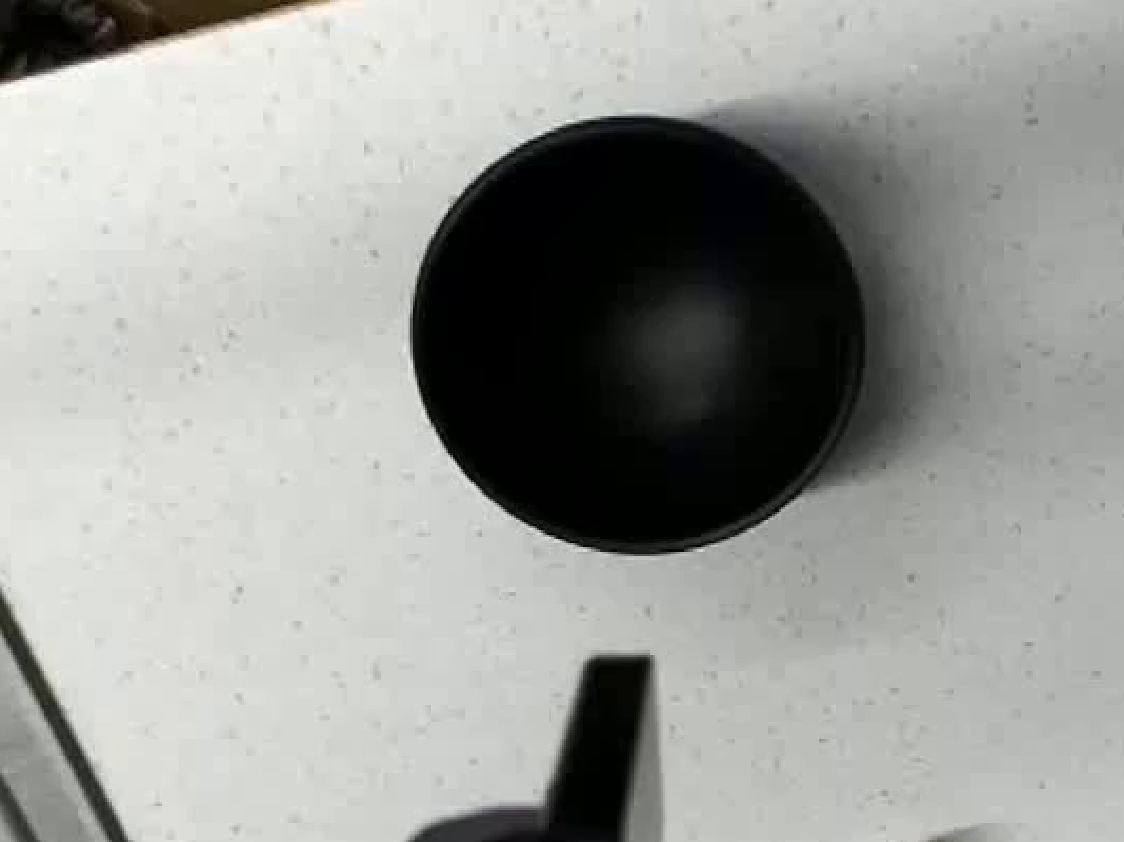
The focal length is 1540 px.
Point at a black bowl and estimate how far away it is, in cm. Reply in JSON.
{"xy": [632, 297], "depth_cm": 46.5}
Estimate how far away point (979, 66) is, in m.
0.445
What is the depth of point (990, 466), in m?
0.499
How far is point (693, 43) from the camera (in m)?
0.439
